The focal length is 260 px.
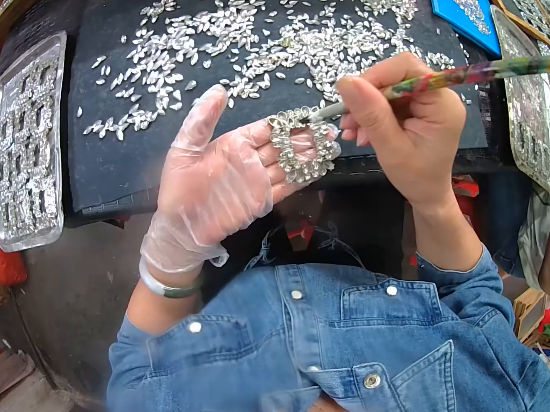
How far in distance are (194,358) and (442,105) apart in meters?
0.261

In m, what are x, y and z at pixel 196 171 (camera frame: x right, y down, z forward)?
(-0.055, -0.025, 0.174)

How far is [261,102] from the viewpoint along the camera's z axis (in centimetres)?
23.0

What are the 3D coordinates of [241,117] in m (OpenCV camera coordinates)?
(-0.031, -0.083, 0.229)

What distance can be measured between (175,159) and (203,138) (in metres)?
0.025

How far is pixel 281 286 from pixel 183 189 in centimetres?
14.5

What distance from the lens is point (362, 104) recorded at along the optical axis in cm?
12.4

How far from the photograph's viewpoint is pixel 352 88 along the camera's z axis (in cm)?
12.0

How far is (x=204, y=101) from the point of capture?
15.8cm

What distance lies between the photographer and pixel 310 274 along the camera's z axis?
0.876ft

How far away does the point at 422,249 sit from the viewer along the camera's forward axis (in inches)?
10.25

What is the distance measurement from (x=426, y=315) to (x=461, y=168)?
17.3cm

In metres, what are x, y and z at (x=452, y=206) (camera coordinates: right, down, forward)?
(0.148, 0.000, 0.174)

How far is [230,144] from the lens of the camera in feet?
0.642

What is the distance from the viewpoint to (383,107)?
0.124 meters

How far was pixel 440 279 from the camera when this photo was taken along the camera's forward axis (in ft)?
0.814
